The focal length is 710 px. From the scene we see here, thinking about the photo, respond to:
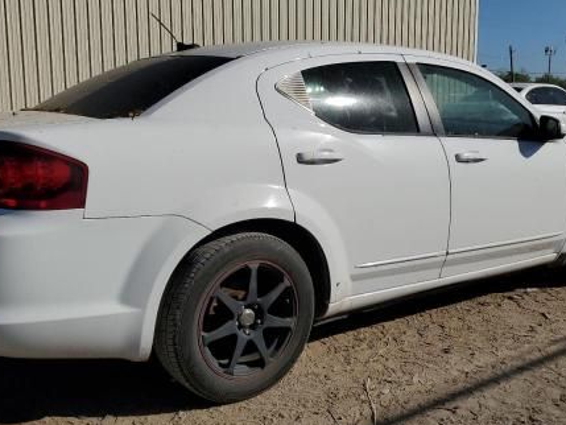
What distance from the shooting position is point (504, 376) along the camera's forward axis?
329 cm

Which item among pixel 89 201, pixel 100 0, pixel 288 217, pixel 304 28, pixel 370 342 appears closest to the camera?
pixel 89 201

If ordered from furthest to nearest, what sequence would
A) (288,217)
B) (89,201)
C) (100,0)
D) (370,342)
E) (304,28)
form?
(304,28)
(100,0)
(370,342)
(288,217)
(89,201)

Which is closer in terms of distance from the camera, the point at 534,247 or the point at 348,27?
the point at 534,247

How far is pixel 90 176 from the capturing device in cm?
254

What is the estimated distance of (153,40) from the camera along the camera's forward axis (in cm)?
1182

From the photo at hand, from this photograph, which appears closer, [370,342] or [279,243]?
[279,243]

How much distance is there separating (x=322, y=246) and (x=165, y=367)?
2.81 feet

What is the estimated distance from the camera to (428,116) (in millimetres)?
3684

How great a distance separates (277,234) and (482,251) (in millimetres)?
1357

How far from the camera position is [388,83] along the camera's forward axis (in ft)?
11.8

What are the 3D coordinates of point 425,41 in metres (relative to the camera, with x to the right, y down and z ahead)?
(3.15, -3.78, 15.67)

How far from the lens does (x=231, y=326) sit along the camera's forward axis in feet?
9.64

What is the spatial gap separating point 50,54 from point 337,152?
28.9 ft

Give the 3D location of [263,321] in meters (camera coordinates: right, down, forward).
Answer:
(-0.08, 0.47, 3.04)

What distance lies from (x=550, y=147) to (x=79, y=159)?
9.57 feet

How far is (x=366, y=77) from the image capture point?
11.6 ft

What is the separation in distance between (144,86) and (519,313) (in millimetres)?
2557

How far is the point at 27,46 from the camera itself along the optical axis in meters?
10.7

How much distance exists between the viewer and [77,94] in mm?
3560

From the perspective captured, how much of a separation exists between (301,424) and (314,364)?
2.00ft

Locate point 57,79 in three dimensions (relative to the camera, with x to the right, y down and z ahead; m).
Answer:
(-3.50, -2.06, 10.97)

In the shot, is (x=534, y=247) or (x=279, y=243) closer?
(x=279, y=243)
